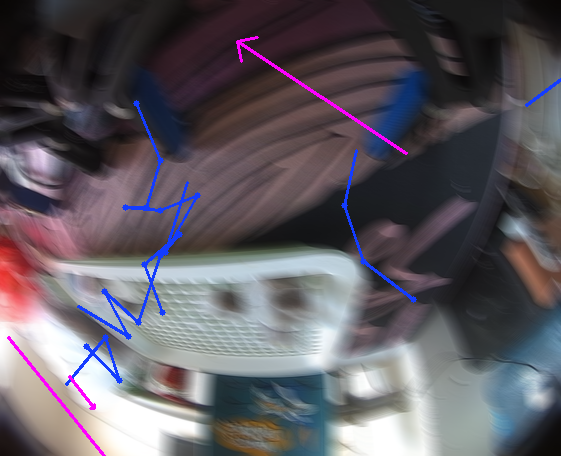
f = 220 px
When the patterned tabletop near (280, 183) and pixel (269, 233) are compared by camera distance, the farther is pixel (269, 233).
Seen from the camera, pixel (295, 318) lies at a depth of 126 millimeters.
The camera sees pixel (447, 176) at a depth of 118 millimeters.
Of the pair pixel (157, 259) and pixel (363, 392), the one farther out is pixel (363, 392).
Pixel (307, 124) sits 105 millimeters from the camera.
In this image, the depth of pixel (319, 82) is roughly 91 millimeters.
